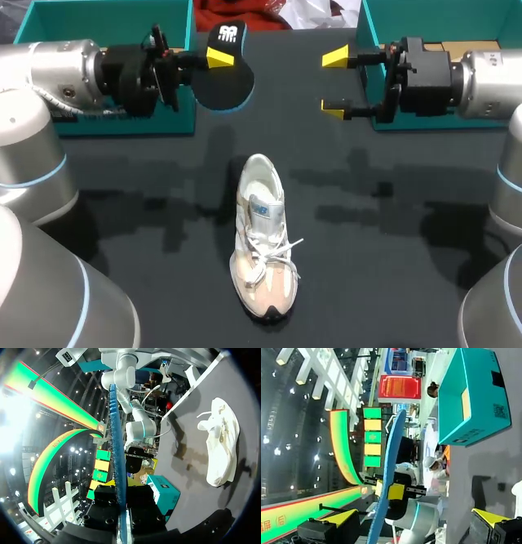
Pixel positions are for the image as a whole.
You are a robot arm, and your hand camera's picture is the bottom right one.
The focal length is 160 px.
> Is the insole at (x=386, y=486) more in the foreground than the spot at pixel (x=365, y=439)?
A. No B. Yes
B
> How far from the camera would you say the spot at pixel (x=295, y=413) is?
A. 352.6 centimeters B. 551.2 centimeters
B
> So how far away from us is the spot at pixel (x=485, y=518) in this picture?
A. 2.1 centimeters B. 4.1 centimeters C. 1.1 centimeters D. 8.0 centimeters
D
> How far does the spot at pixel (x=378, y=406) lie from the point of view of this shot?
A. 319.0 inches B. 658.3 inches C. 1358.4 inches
A
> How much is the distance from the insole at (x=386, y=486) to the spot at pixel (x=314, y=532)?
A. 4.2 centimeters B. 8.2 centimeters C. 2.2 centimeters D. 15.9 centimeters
D
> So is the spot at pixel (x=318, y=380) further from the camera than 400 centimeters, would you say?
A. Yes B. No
A
